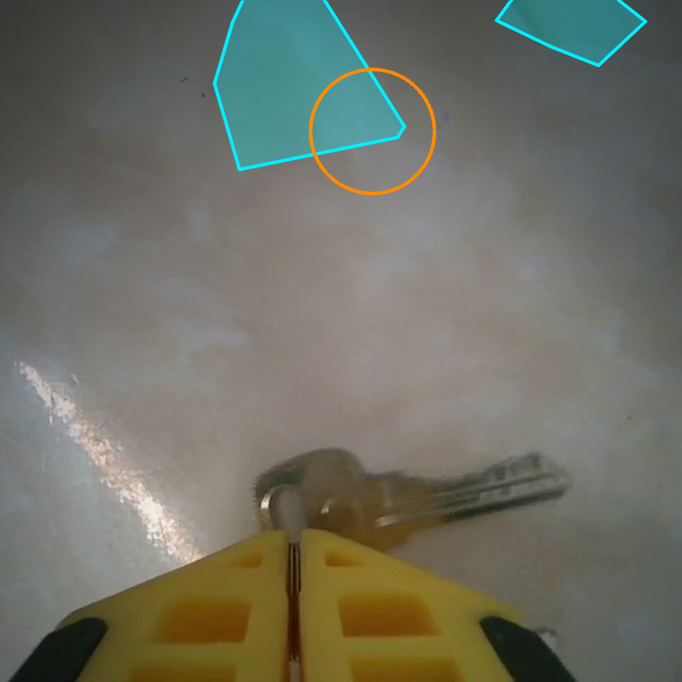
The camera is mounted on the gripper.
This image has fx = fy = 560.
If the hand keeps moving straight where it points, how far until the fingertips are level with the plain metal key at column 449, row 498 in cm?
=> 0.6 centimeters
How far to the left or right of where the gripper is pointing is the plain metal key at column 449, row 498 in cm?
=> Right 2.6 centimeters
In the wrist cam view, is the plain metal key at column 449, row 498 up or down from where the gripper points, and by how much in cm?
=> Up 0.8 centimeters
